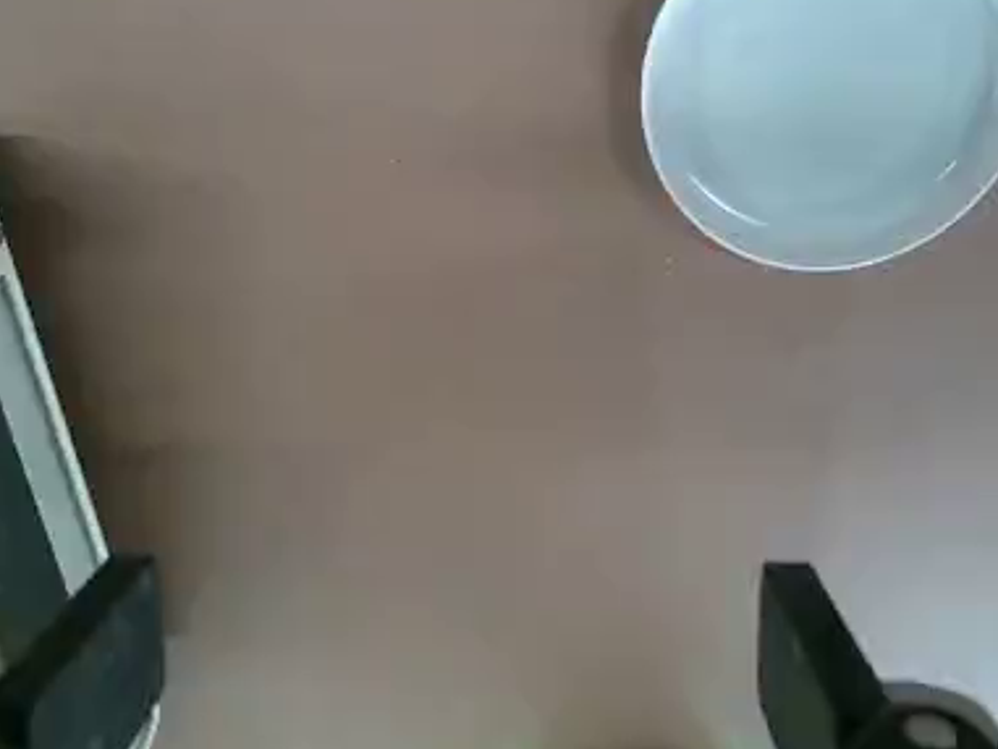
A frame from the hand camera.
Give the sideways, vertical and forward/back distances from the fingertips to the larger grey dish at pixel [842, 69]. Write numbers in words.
right by sixteen centimetres, up by nine centimetres and forward by thirty-four centimetres
